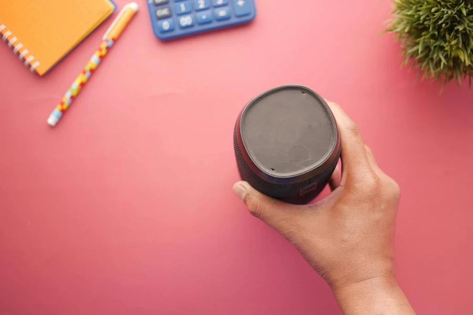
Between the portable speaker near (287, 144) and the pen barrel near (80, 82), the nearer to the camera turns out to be the portable speaker.
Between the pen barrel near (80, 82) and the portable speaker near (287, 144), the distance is 9.9 inches.
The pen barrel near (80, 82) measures 0.4 inches across.
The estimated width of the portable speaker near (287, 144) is 3.1 inches.
